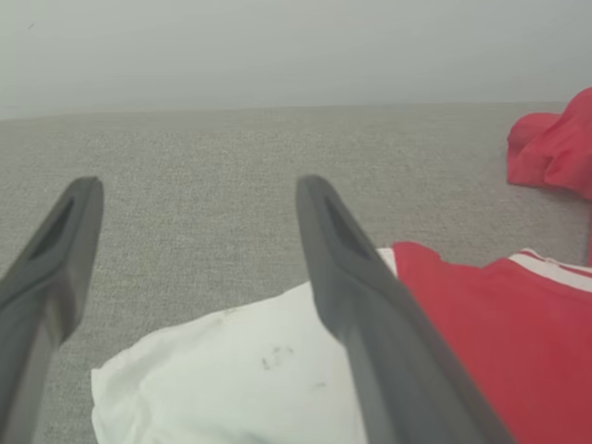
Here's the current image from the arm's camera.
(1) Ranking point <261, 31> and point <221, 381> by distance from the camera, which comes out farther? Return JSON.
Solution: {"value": "point <261, 31>"}
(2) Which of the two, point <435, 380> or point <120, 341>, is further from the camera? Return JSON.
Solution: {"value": "point <120, 341>"}
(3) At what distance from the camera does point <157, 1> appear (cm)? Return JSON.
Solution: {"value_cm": 52.0}
